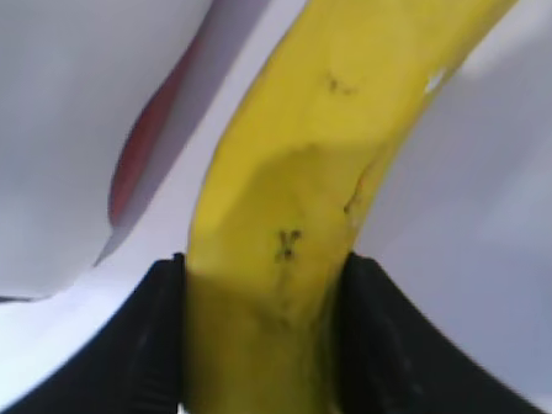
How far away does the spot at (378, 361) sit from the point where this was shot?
8.9 cm
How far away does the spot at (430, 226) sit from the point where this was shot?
13.8 cm
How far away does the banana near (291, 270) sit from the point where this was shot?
9.6 cm
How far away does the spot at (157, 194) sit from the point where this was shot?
15.3 cm
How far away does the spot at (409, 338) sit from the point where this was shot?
8.8 cm
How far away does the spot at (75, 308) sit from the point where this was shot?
15.6 cm
